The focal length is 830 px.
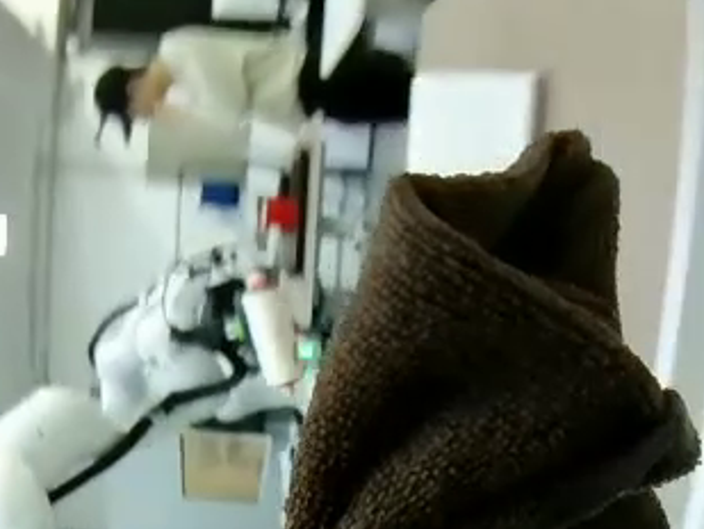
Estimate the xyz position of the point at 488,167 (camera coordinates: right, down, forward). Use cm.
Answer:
(11.2, -8.1, 67.7)

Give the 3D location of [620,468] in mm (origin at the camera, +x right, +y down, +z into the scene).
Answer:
(39, 29, 113)

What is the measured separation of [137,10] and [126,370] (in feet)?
17.235

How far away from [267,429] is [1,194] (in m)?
2.543

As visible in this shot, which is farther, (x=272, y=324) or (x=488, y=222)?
(x=272, y=324)

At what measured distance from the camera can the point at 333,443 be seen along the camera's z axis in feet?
0.391

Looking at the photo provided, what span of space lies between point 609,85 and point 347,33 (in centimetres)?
148.8

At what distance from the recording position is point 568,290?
12.7 cm

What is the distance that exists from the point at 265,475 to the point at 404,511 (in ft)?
10.732

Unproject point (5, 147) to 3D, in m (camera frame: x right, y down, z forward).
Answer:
(-2.083, -0.749, 4.727)

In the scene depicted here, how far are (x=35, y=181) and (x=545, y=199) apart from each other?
5.657 m

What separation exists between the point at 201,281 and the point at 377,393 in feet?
3.379

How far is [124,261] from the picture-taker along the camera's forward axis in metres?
5.603

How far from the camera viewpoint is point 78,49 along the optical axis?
5760 mm

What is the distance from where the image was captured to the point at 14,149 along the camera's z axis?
4.904 m

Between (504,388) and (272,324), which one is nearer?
(504,388)

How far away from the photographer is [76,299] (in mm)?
5540

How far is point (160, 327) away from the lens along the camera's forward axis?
1.134 metres

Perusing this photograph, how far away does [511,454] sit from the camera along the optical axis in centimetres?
11.3

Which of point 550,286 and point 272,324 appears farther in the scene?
point 272,324

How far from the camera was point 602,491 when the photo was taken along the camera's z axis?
0.113 m
